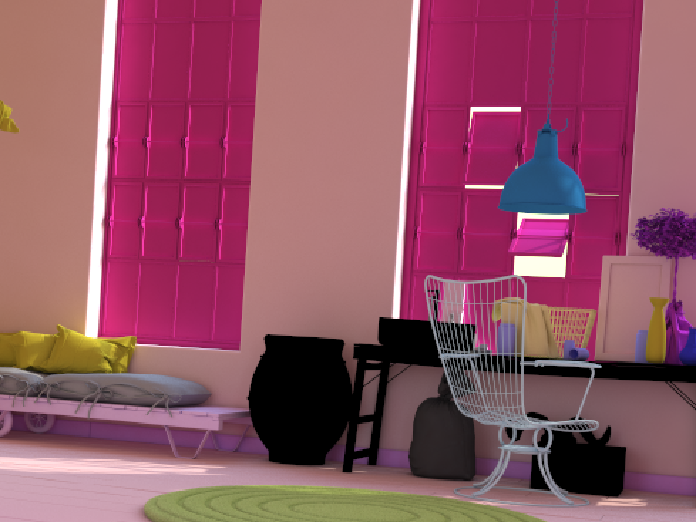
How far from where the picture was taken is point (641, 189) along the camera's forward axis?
820cm

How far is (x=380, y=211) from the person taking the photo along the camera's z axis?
28.4 feet

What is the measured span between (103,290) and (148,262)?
425mm

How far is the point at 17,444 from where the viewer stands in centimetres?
821

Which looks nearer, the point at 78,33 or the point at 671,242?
the point at 671,242

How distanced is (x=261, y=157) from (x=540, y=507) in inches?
134

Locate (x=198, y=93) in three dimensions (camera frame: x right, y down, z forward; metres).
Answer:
(-1.10, -1.23, 9.36)

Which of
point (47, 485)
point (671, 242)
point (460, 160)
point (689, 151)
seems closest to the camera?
point (47, 485)

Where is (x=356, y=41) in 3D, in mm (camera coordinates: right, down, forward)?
(52, -1492, 8812)

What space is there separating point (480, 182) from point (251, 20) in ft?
6.93

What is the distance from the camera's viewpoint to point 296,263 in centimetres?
880

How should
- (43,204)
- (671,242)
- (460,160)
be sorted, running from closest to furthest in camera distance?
(671,242)
(460,160)
(43,204)

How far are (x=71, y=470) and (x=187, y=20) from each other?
383 cm

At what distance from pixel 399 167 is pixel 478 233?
0.70 metres

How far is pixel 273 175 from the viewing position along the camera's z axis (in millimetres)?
8903

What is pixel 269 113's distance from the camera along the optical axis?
8.95 m

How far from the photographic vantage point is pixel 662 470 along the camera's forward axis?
315 inches

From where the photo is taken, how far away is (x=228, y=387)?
888cm

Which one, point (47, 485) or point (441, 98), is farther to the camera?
point (441, 98)

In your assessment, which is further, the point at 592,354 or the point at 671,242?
the point at 592,354

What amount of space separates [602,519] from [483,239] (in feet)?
8.82

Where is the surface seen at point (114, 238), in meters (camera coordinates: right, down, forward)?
(-1.76, -0.17, 9.46)

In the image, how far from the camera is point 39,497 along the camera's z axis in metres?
5.82
